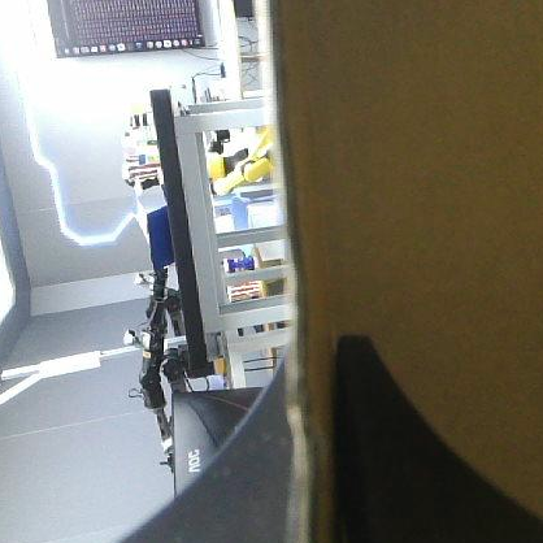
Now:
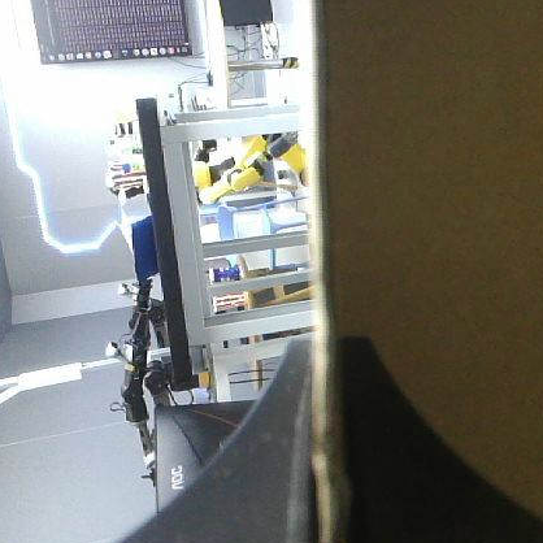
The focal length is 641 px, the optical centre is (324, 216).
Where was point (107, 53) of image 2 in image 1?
[121, 46]
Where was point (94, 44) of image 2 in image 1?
[108, 37]
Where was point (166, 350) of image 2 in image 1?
[183, 338]
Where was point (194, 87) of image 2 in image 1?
[207, 79]
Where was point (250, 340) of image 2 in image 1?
[264, 328]
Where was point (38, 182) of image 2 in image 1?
[55, 175]
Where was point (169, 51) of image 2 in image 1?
[182, 43]
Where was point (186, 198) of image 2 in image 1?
[200, 188]
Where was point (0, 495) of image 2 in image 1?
[23, 481]
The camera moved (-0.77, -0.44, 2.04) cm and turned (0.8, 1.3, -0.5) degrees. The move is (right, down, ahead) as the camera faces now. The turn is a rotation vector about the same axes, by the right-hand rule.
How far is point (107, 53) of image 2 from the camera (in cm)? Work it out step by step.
Match in image 1: (121, 46)
Lens distortion: small
Corrected for the turn = (121, 46) rotated by (-0.8, -1.3, 0.5) degrees = (107, 52)
Parallax in y = 52 - 53 = -1 px, too small to triangulate
Estimated depth ≈ 513.3 cm
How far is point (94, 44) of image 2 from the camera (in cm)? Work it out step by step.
Match in image 1: (108, 37)
Lens distortion: small
Corrected for the turn = (108, 37) rotated by (-0.8, -1.3, 0.5) degrees = (94, 43)
Parallax in y = 43 - 44 = -1 px, too small to triangulate
Estimated depth ≈ 510.1 cm
